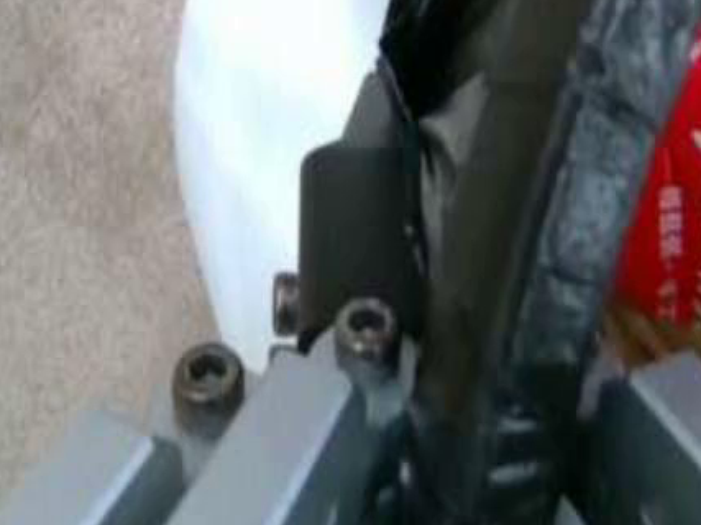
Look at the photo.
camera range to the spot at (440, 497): 8.5 centimeters
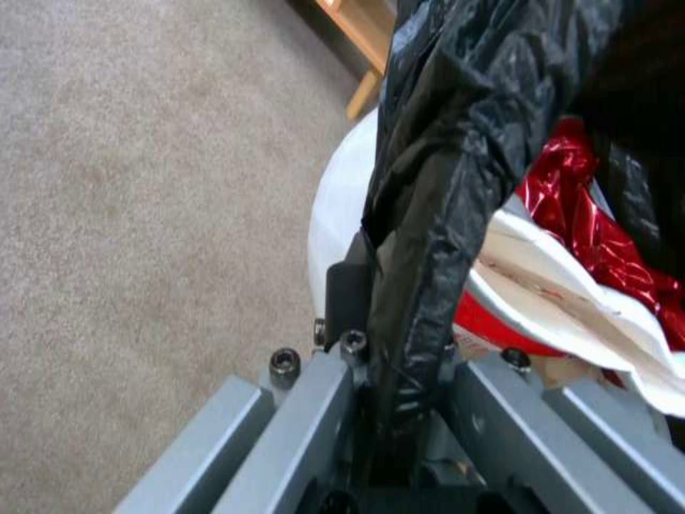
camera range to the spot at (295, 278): 65.7 centimeters
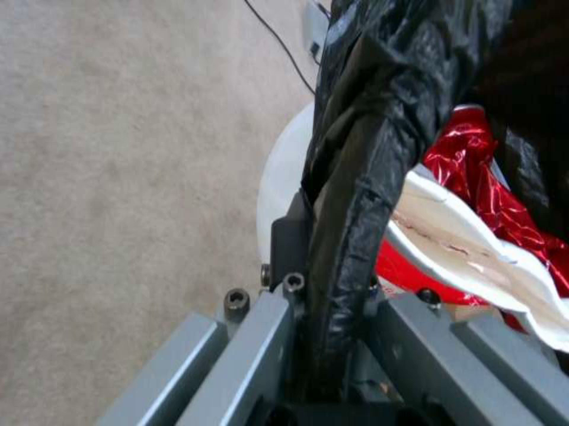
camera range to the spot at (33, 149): 47.3 centimeters
